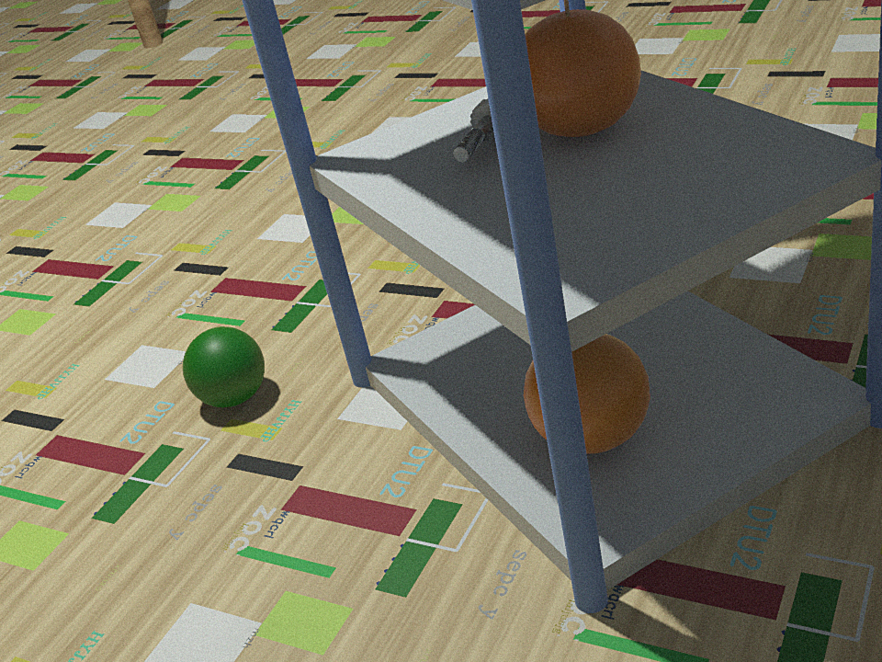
Question: Report the depth value at the spot at pixel (249, 392).
Answer: 29.2in

Question: How far away from the viewer does the ball near (223, 367) sit?
Answer: 28.5in

Question: Is the spot at pixel (738, 30) farther from the camera than the spot at pixel (877, 366), or is it the other way around?
Answer: the spot at pixel (738, 30)

Question: Please tell me the depth of the spot at pixel (489, 630) as seen from the camera.
Answer: 21.7in

Question: How far off is the spot at pixel (439, 615) from whoever took this picture?
Answer: 22.3in

